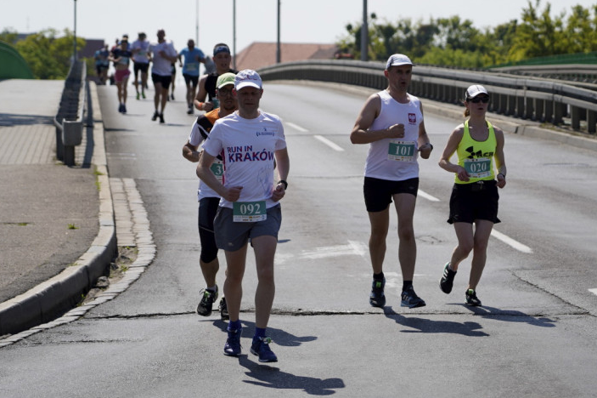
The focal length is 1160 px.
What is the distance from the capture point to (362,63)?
137 feet

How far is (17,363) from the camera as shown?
24.6 feet

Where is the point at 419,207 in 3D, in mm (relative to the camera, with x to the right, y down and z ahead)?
(1601, 117, 15286)

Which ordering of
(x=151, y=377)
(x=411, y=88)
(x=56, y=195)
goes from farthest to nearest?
(x=411, y=88) → (x=56, y=195) → (x=151, y=377)

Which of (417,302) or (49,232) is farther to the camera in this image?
(49,232)

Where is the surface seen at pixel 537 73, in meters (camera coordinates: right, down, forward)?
(12.32, -6.47, 59.77)

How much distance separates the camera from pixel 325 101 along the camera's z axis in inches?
1425

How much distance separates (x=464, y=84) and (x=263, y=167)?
76.6 ft

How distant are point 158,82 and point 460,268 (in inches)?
636

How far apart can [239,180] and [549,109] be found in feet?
64.6

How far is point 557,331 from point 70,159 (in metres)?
11.2

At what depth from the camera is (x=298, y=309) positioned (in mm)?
9228

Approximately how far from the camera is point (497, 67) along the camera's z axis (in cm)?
7108

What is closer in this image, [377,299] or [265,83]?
[377,299]

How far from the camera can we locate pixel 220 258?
461 inches

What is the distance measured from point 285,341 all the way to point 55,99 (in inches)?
1089

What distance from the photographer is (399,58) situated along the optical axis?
9002mm

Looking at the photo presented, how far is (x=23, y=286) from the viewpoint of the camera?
368 inches

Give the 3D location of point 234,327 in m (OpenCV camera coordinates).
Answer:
(-0.41, 0.84, 7.57)

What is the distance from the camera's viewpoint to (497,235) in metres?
12.9

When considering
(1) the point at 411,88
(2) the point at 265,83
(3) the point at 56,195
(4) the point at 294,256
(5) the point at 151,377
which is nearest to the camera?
(5) the point at 151,377

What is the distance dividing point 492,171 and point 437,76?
23.2 m
